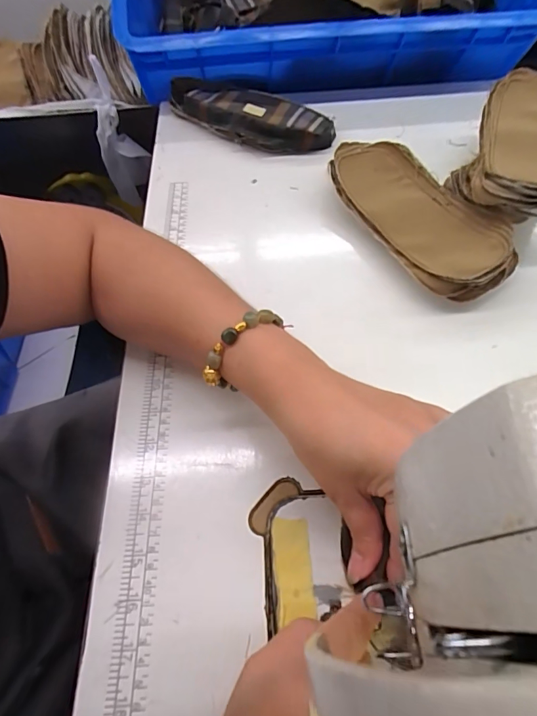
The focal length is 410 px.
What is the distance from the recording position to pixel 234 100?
49.2 centimetres

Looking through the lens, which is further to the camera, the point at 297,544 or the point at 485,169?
the point at 485,169

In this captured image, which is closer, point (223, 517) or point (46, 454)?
point (223, 517)

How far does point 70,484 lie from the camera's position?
410mm

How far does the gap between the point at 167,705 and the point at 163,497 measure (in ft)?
0.376

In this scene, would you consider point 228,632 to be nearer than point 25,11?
Yes

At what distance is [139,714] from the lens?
0.229m

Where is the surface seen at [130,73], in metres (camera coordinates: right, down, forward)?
(-0.198, -0.407, 0.589)

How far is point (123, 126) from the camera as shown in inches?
22.08

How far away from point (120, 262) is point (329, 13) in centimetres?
41.2

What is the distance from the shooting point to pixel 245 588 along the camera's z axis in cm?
25.9

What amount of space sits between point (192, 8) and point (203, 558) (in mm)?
690

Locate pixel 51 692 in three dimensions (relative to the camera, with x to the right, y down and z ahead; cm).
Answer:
(-18.0, 27.8, 34.3)

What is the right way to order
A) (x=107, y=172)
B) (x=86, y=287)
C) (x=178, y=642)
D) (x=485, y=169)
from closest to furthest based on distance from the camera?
(x=178, y=642) → (x=86, y=287) → (x=485, y=169) → (x=107, y=172)

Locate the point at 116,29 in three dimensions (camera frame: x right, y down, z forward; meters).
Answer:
(-0.176, -0.380, 0.478)

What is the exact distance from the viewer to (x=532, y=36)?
49.5 centimetres

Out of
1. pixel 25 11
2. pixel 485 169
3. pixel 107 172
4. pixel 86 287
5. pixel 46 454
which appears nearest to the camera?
pixel 86 287

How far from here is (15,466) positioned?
0.409m

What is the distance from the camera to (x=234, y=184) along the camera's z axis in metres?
0.462

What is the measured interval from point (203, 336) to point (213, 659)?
0.642ft

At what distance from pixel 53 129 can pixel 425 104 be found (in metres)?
0.498

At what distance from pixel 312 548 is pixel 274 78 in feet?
1.859

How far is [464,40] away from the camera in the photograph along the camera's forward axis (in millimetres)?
504
